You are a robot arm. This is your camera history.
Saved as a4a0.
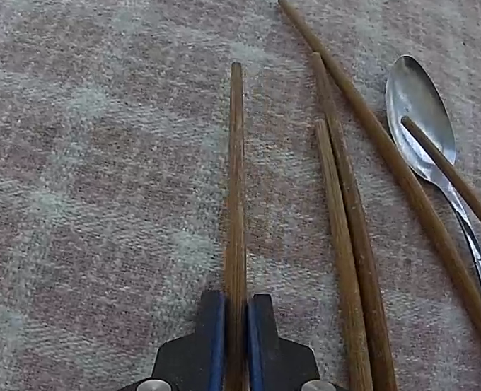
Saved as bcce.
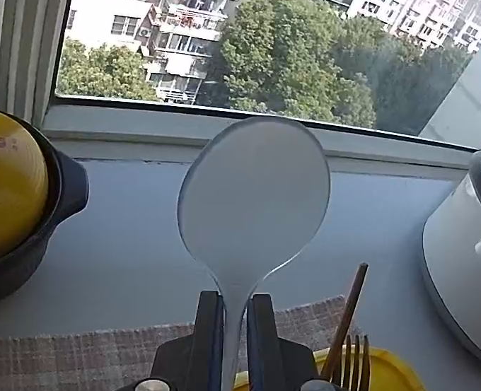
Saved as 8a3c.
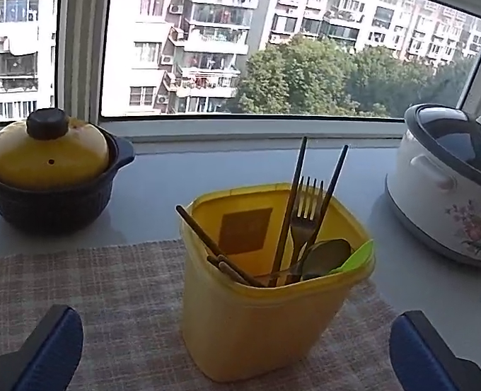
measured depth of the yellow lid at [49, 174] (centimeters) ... 42.3
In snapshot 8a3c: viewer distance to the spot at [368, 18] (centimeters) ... 73.7
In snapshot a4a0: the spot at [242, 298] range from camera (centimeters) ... 12.7
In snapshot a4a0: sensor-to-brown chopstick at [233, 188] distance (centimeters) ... 14.0
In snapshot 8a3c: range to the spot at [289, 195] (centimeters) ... 38.5
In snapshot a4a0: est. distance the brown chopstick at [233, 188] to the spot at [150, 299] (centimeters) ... 4.4
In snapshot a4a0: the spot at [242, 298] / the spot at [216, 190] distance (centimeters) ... 3.6
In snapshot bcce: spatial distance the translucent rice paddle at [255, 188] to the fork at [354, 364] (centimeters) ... 12.3
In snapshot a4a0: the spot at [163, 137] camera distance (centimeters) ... 14.4
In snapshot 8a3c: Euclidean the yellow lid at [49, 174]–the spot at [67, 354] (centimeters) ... 36.2
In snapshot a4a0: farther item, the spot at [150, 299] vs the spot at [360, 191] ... spot at [360, 191]
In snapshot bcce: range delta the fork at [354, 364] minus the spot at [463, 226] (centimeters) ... -21.8
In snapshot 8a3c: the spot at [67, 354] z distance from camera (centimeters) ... 10.0
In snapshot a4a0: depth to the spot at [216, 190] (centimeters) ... 14.1
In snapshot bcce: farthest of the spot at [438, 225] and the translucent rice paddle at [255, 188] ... spot at [438, 225]
